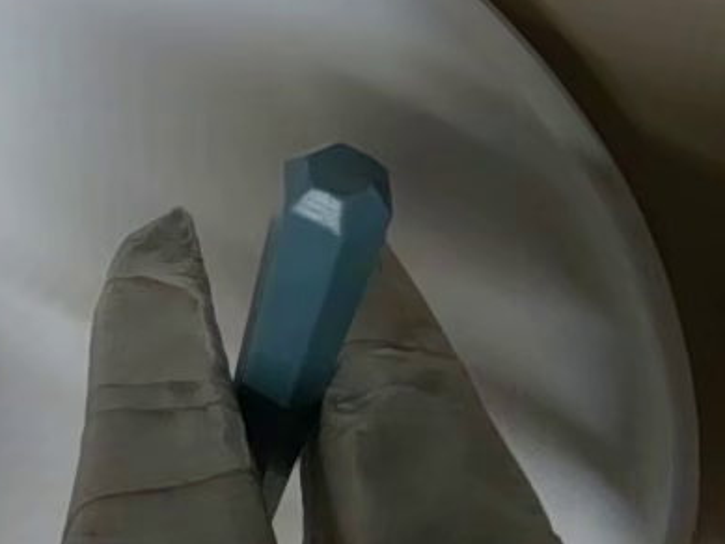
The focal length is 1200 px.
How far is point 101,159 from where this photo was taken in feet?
0.59

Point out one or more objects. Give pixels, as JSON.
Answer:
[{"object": "grey-blue chopstick", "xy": [310, 269]}]

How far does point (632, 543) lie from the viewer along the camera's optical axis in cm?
20.1

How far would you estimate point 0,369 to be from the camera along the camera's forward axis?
0.677ft

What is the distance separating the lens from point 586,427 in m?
0.19

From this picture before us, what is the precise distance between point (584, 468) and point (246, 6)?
0.09 m

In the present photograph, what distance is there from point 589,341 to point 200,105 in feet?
0.22

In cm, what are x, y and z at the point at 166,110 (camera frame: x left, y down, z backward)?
(2.9, -2.3, -17.4)

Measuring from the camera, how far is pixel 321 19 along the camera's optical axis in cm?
16.3

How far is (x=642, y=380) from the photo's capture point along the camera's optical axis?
18.6 cm

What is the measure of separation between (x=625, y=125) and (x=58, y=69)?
81 millimetres

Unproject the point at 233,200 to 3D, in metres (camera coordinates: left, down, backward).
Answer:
(0.020, -0.011, -0.181)

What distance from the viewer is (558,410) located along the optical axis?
193mm

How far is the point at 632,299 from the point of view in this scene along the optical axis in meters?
0.18
